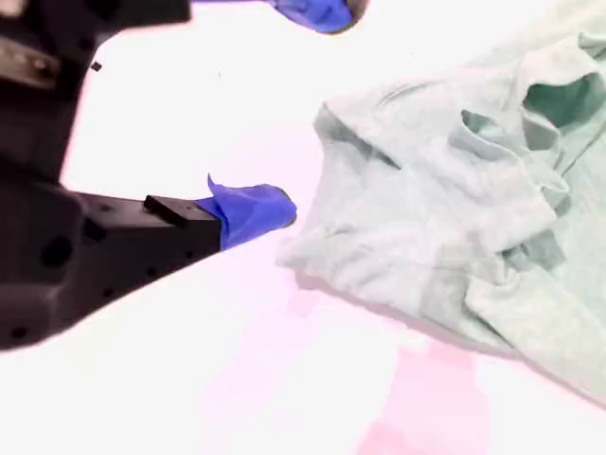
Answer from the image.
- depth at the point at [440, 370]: 5.2 inches.
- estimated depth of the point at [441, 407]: 5.0 inches.
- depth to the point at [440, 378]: 5.1 inches.
